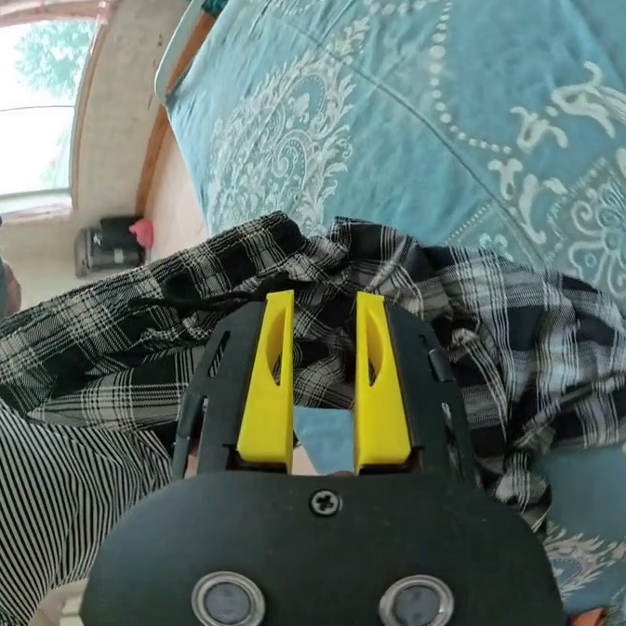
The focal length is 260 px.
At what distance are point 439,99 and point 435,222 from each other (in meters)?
0.123

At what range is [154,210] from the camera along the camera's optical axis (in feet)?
8.912

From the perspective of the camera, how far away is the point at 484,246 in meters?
0.185

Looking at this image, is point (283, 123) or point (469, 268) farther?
point (283, 123)

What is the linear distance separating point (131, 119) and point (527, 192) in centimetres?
335.1

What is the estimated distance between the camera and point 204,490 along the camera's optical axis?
0.154 ft

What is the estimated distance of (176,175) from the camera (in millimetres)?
2076

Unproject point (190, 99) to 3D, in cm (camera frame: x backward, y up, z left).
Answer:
(-50.9, 55.8, 33.5)

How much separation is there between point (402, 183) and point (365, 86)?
0.130 meters

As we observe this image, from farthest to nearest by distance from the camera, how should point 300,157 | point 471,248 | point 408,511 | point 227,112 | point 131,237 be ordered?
point 131,237, point 227,112, point 300,157, point 471,248, point 408,511

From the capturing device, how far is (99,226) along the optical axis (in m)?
2.951

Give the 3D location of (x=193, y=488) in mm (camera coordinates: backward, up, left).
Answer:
(-47, -39, 27)

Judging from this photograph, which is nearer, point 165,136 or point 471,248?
point 471,248

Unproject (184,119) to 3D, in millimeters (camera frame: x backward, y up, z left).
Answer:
(-536, 509, 351)

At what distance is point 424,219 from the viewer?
0.218 metres

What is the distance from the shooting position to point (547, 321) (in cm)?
15.7

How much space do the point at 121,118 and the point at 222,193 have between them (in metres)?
2.912

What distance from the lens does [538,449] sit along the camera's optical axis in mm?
168

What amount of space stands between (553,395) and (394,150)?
27.3cm

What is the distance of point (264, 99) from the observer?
12.89 inches

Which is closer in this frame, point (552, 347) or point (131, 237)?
point (552, 347)

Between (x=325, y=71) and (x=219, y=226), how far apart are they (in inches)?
12.43

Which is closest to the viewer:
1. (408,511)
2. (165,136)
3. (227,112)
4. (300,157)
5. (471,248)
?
(408,511)
